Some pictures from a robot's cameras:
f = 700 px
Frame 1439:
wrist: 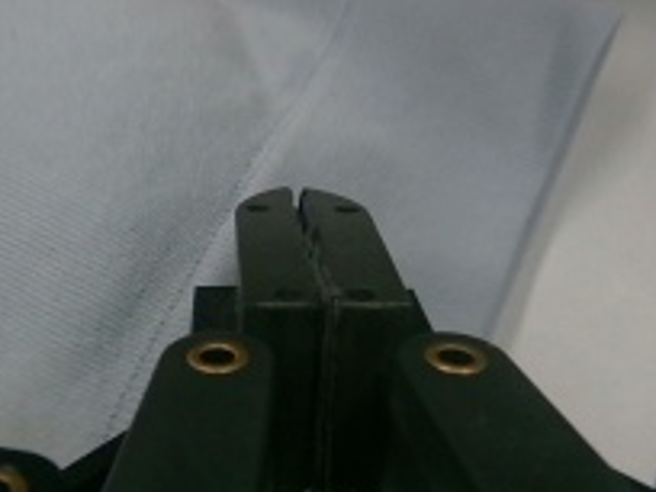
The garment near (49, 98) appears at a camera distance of 5.1 in.
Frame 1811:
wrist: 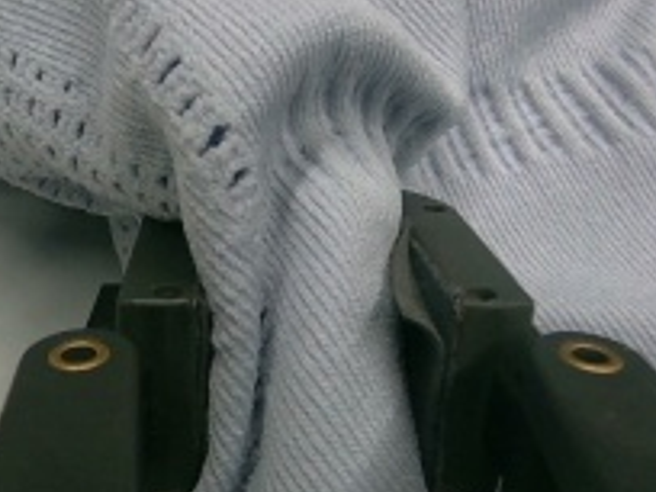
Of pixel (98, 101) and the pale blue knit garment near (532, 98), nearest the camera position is pixel (98, 101).
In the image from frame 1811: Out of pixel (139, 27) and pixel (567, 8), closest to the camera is pixel (139, 27).
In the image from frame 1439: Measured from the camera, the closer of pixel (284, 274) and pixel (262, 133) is pixel (284, 274).
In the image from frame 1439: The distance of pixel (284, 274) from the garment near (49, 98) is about 2.9 in.
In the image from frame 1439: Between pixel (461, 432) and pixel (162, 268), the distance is 2.6 in.
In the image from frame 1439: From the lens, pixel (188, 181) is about 4.9 in away.
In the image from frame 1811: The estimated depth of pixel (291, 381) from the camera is 3.2 in.
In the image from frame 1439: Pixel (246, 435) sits 2.5 in from the camera.
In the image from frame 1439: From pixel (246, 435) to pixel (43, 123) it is 3.5 in.
